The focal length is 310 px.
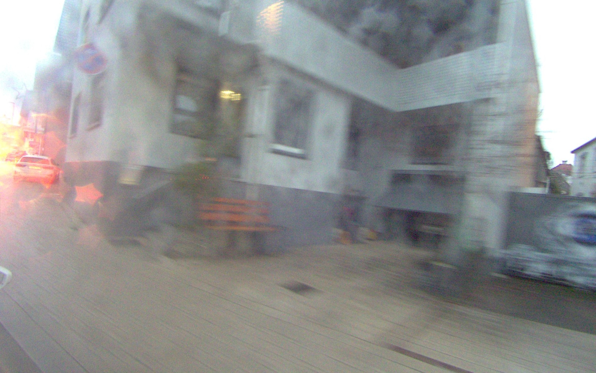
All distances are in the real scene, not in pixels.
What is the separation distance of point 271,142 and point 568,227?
7117 mm

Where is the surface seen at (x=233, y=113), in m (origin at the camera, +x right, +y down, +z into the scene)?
(-1.33, -1.57, 6.19)

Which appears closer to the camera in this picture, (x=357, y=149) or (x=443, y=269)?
(x=443, y=269)

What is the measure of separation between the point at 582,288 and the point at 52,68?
39.6 ft

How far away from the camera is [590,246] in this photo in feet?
22.7

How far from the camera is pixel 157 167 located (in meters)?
6.58

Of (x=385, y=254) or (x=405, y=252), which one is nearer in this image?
(x=385, y=254)

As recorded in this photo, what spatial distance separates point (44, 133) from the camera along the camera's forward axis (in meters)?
25.5

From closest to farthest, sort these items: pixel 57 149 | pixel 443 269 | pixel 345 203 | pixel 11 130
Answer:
pixel 443 269
pixel 345 203
pixel 57 149
pixel 11 130

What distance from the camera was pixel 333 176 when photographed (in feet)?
25.5

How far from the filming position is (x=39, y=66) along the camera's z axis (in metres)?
5.79

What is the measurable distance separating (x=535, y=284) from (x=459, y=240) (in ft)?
11.2

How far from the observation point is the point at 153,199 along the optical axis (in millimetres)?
6503

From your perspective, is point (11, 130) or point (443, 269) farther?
point (11, 130)

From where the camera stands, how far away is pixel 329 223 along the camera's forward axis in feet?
25.5

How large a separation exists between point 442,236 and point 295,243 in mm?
5094

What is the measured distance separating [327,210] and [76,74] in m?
6.07

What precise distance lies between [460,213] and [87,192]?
314 inches

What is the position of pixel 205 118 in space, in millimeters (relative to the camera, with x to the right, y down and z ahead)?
(-2238, -1753, 7297)

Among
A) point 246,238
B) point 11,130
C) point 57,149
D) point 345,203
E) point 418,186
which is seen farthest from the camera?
point 11,130

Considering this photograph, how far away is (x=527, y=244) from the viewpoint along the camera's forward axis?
7470 mm

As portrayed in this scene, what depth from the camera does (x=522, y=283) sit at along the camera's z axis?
7311 millimetres

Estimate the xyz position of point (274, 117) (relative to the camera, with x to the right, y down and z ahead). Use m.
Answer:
(-0.53, -1.58, 6.52)
